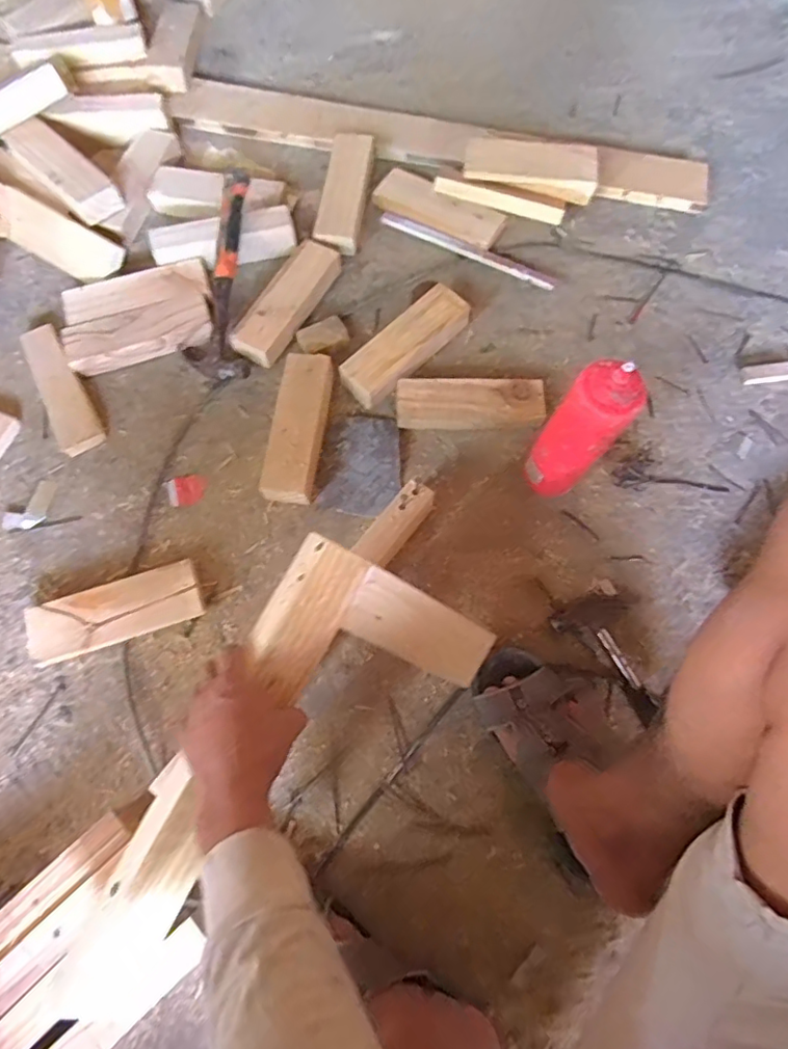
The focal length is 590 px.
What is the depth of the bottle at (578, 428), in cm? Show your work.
Edge pixels: (634, 364), (530, 485)
True span across the view ≈ 17.5 cm
Span in pixels = √((634 − 530)² + (485 − 364)²) = 160 px
Distance = focal length × true span ÷ span in pixels = 590 × 17.5 ÷ 160 = 64.5 cm
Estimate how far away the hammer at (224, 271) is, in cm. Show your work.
Edge pixels: (226, 179), (228, 381)
True span across the view ≈ 27.2 cm
Span in pixels = √((228 − 226)² + (381 − 179)²) = 202 px
Distance = focal length × true span ÷ span in pixels = 590 × 27.2 ÷ 202 = 79.4 cm
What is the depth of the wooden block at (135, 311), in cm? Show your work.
Edge pixels: (61, 336), (209, 298)
True span across the view ≈ 21.2 cm
Span in pixels = √((209 − 61)² + (336 − 298)²) = 153 px
Distance = focal length × true span ÷ span in pixels = 590 × 21.2 ÷ 153 = 81.8 cm
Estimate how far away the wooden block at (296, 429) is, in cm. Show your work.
Edge pixels: (313, 355), (282, 504)
True span across the view ≈ 19.5 cm
Span in pixels = √((313 − 282)² + (504 − 355)²) = 152 px
Distance = focal length × true span ÷ span in pixels = 590 × 19.5 ÷ 152 = 75.7 cm
